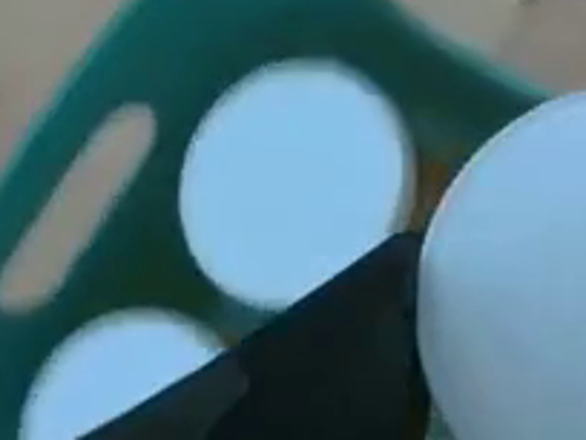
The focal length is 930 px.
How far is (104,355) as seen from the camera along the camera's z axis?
0.185 meters

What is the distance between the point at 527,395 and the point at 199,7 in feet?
0.383

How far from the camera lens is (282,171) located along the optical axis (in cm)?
17.6

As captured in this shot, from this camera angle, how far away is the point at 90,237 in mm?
215

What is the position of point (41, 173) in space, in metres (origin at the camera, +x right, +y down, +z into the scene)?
(-0.045, -0.009, 0.191)

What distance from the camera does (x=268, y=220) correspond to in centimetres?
17.5

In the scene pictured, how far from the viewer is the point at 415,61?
19.3cm

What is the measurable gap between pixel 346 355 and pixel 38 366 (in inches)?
5.47

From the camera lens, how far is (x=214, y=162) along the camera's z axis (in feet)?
0.596

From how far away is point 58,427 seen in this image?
187 mm

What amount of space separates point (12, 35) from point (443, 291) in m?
0.233

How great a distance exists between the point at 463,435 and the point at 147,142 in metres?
0.128

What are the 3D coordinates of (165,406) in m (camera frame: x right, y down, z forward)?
(-0.008, 0.013, 0.073)

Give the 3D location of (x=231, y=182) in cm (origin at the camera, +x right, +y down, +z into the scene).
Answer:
(-1.0, -0.7, 17.9)

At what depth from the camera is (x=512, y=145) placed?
9.7cm

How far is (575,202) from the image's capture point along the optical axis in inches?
3.67
